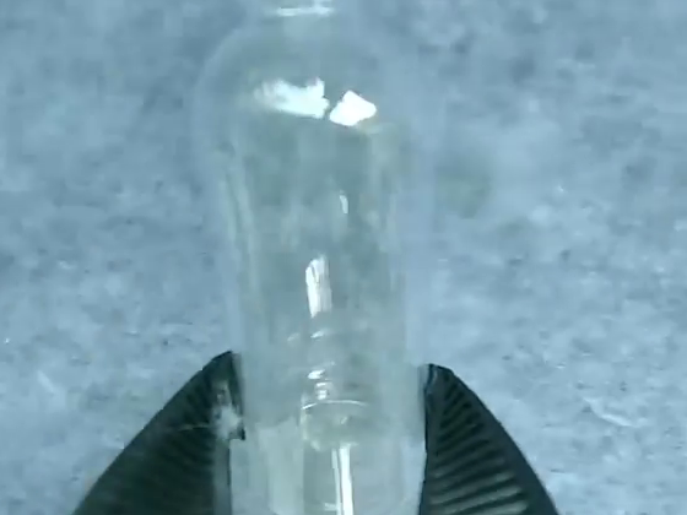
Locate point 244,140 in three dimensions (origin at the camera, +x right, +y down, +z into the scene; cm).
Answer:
(-2.0, -2.4, 11.3)

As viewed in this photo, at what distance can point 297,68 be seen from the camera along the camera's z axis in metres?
0.108

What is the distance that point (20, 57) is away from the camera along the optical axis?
11.5 cm

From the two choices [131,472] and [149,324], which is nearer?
[131,472]

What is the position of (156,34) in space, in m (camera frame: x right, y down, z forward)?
(-0.037, -0.044, 0.113)

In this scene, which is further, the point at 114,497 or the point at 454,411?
the point at 454,411

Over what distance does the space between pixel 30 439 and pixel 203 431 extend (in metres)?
0.082

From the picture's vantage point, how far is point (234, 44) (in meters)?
0.112

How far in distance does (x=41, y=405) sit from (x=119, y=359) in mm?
27

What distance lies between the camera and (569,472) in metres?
0.148

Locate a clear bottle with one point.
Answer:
(317, 260)

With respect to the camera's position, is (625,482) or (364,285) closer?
(364,285)

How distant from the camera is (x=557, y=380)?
13.8 centimetres

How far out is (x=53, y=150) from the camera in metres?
0.123

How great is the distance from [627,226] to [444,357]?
0.051m

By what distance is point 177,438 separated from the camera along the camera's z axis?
0.315 feet

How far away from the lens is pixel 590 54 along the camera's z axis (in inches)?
4.31
